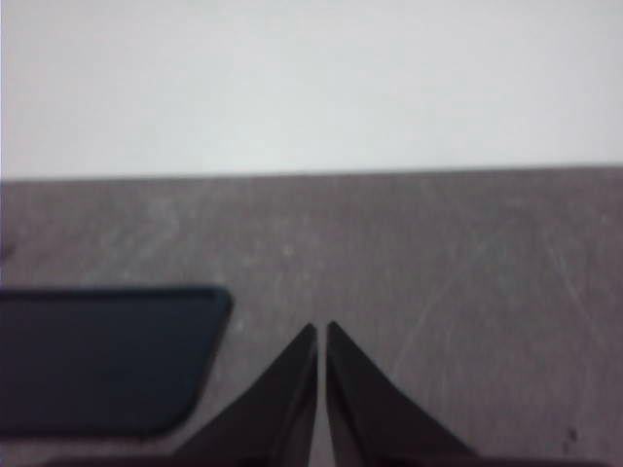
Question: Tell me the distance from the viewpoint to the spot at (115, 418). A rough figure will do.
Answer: Approx. 28 cm.

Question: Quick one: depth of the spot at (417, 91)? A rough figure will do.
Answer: Approx. 66 cm.

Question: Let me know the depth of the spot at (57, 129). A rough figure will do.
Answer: Approx. 70 cm.

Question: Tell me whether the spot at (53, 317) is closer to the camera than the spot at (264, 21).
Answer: Yes.

